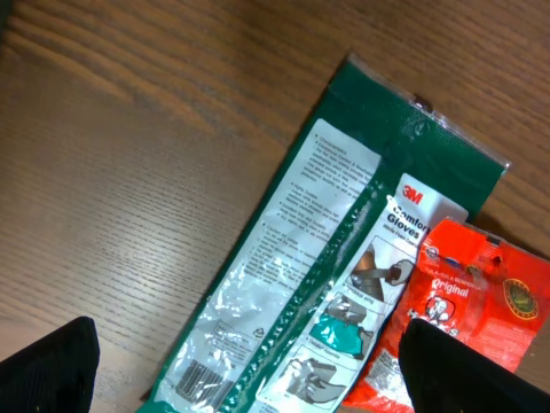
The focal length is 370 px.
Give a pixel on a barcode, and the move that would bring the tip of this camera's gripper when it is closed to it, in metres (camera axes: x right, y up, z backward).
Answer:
[204, 373], offset (-0.045, -0.091, -0.179)

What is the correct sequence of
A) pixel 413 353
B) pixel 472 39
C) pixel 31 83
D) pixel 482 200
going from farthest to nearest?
pixel 482 200 → pixel 472 39 → pixel 31 83 → pixel 413 353

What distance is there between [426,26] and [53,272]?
308 mm

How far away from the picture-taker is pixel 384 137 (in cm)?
25.8

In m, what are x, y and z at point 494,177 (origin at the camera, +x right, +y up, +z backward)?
(0.156, 0.021, -0.277)

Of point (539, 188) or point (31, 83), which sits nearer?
point (31, 83)

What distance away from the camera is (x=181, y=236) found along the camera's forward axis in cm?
26.2

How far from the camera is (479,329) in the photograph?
0.26m

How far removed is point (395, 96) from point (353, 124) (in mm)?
35

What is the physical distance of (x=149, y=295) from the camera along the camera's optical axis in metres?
0.27

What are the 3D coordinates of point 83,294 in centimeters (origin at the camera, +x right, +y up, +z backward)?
(-14.2, -6.5, -26.4)

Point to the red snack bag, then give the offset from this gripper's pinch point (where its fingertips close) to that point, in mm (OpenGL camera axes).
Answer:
(462, 321), offset (134, -44, -164)

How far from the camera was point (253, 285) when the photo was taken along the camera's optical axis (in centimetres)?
26.5

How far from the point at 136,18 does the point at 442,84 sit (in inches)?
8.12

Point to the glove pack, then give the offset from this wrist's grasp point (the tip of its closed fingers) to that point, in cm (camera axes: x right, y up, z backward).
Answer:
(323, 275), offset (4.2, -1.5, -17.0)

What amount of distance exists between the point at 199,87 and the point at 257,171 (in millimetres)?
67

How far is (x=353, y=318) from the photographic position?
0.884ft

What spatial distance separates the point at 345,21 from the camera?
244mm

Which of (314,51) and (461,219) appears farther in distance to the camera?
(461,219)

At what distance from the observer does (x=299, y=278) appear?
0.27 meters
